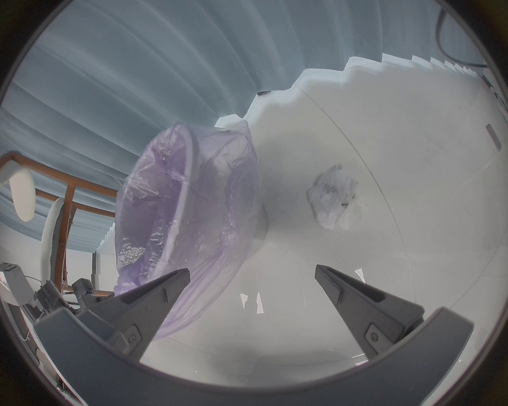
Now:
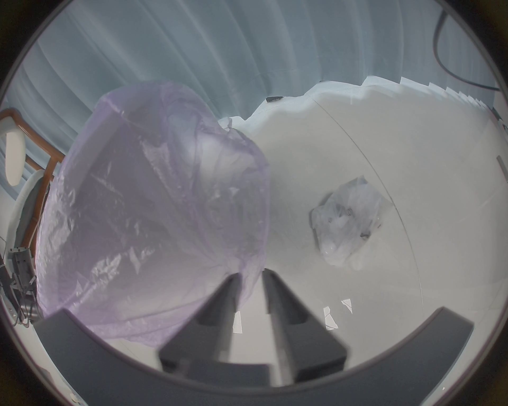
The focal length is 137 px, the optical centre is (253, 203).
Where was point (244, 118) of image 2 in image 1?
[241, 116]
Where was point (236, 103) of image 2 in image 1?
[232, 104]
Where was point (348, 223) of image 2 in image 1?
[333, 197]
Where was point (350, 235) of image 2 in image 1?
[335, 205]
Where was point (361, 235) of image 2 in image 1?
[342, 204]
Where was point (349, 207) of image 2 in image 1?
[332, 186]
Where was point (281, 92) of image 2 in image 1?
[270, 87]
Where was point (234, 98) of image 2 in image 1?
[229, 101]
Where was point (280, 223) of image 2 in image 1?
[285, 202]
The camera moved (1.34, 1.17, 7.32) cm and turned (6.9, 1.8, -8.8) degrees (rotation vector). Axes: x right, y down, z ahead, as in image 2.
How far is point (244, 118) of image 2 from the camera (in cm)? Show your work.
Same point in image 1: (241, 116)
Lens distortion: too large to triangulate
Depth ~ 37.7 cm
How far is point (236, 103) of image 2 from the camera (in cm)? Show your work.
Same point in image 1: (232, 104)
Lens distortion: too large to triangulate
Depth ~ 33.4 cm
